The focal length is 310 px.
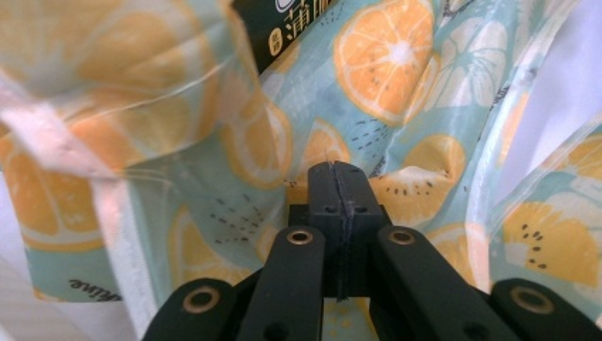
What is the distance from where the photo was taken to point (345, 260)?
3.10 inches

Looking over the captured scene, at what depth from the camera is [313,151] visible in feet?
0.351

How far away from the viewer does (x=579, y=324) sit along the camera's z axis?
50mm

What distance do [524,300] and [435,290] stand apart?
17mm

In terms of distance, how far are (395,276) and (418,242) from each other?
0.040 ft

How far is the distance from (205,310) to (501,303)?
5.3 cm

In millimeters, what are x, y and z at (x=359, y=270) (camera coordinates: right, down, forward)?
(15, 26, 79)

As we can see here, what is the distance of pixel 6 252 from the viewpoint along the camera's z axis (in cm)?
11.6

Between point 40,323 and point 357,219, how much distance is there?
0.115m

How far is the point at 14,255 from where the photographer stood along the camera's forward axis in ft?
0.378

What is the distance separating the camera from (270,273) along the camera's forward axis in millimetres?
59

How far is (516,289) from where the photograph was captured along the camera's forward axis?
0.058m

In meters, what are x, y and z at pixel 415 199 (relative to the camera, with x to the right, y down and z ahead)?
(0.037, 0.009, 0.101)

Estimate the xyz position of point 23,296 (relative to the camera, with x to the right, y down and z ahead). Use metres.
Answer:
(-0.099, 0.045, 0.109)

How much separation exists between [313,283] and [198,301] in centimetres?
2.2

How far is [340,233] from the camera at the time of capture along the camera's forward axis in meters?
0.078

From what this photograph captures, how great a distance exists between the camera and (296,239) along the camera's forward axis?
0.238 feet
